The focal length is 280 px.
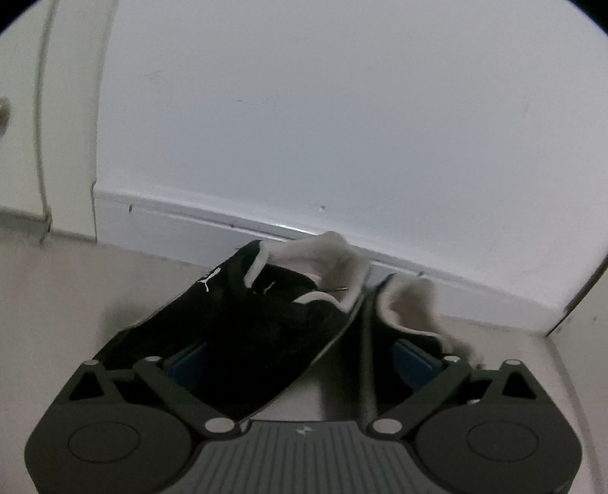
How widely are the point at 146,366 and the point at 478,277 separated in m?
0.389

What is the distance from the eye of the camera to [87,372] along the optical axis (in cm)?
6.4

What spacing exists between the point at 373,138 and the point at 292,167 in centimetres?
7.6

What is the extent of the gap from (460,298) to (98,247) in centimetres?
46.9

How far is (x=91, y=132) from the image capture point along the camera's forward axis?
189mm

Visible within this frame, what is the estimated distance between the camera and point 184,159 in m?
0.224

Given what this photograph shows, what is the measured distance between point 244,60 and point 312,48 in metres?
0.054

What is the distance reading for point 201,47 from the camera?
0.160m

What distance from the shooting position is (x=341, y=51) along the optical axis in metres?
0.172

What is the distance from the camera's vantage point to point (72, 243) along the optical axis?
25.5 cm

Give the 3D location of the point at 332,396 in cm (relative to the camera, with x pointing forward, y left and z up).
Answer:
(24.0, -2.2, -11.6)

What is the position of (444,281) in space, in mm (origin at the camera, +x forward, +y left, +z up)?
(329, -171, -15)

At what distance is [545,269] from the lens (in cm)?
33.7

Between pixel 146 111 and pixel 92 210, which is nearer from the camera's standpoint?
pixel 146 111

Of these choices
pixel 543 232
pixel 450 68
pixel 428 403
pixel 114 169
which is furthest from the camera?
pixel 543 232

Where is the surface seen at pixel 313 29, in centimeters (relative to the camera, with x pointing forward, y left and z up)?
(15.8, -0.3, 18.3)

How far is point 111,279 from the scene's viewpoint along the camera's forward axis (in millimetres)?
247

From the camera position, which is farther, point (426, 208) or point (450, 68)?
point (426, 208)

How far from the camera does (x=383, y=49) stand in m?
0.169

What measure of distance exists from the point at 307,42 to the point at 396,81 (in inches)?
3.10

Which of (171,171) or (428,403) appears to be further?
(171,171)

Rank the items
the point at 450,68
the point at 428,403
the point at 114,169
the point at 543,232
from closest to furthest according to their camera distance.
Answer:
the point at 428,403 → the point at 450,68 → the point at 114,169 → the point at 543,232

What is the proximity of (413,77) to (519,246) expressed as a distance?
266 millimetres
